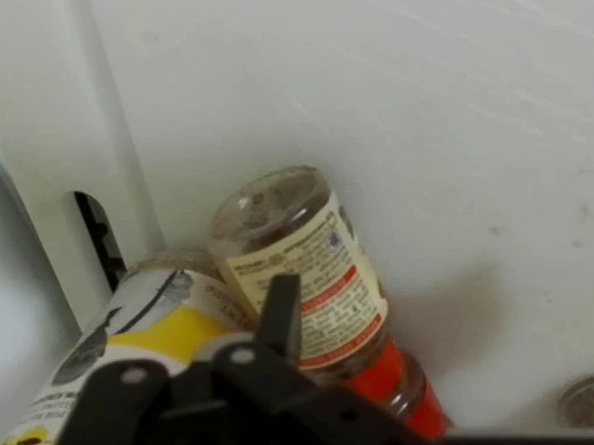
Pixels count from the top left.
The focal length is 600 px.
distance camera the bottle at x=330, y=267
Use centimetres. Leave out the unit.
17.9
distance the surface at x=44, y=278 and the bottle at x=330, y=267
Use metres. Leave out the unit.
0.174
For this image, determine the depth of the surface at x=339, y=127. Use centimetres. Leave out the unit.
19.7
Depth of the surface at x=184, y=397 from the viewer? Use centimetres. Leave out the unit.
11.3
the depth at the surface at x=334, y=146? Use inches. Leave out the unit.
7.9
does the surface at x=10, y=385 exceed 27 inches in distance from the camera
No.
